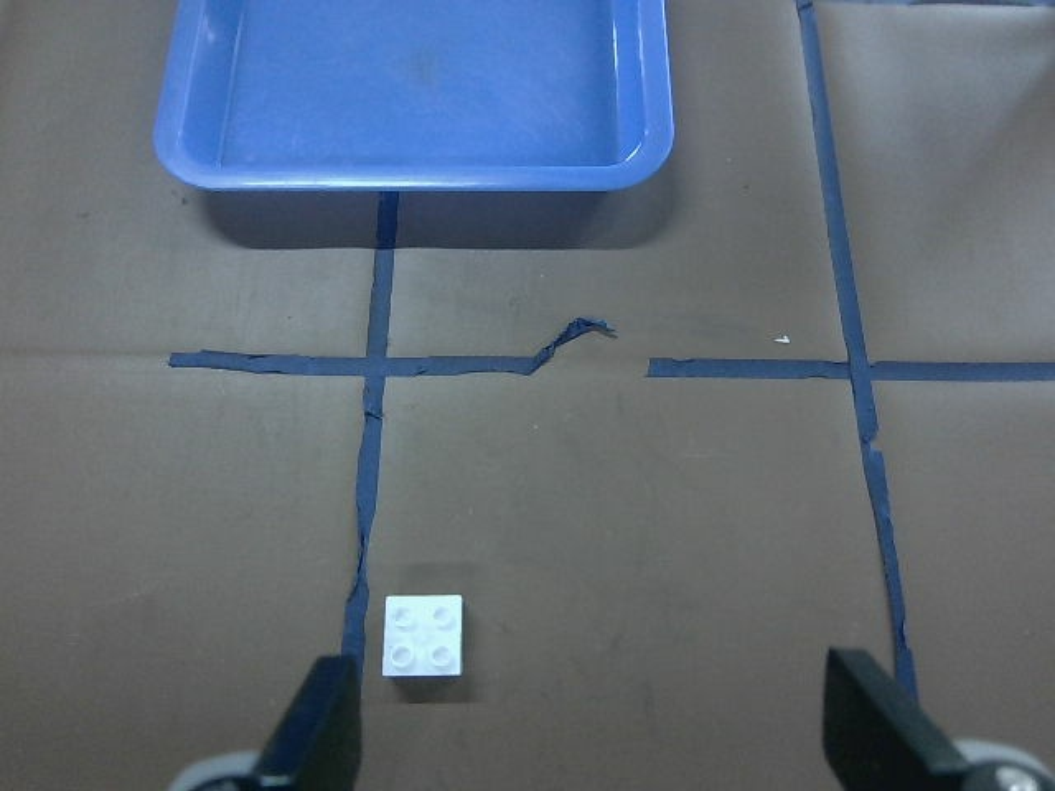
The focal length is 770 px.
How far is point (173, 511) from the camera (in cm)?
35.3
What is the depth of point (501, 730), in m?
0.322
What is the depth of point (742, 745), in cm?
32.1
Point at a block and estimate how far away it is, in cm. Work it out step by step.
Pixel: (422, 625)
Endpoints: (422, 595), (422, 676)
Size in pixels = 676 - 595 = 81 px
True size: about 3.2 cm
Depth = focal length * true size / size in pixels = 770 * 3.2 / 81 = 30.4 cm
